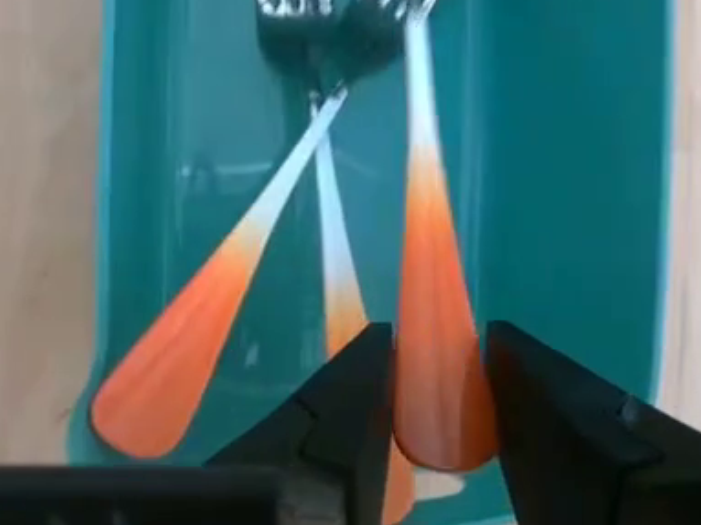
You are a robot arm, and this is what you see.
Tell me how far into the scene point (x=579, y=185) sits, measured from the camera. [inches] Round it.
7 in

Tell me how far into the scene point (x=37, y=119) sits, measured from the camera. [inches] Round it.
7 in

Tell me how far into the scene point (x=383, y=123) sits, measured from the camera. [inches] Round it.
8 in

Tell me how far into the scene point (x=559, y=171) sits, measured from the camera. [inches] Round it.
8 in

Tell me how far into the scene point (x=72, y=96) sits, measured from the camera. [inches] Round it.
7 in

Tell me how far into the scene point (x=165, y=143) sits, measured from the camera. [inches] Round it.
8 in

